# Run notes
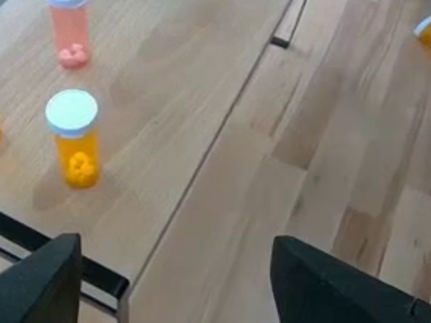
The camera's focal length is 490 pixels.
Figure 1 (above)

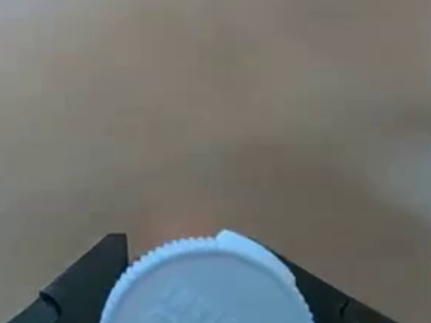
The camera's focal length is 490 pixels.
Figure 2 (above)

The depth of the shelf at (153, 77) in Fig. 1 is 34.6 centimeters.
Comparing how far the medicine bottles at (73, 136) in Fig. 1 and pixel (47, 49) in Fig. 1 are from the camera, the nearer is the medicine bottles at (73, 136) in Fig. 1.
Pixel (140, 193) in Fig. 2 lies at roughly 12.6 centimeters from the camera.
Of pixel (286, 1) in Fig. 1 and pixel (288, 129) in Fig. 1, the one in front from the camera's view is pixel (286, 1) in Fig. 1.
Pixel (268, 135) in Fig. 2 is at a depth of 12.6 centimeters.
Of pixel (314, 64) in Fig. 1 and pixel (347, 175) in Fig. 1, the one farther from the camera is pixel (314, 64) in Fig. 1.
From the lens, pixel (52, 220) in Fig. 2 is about 12.5 centimeters away.
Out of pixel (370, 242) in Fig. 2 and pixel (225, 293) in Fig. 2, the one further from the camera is pixel (370, 242) in Fig. 2.
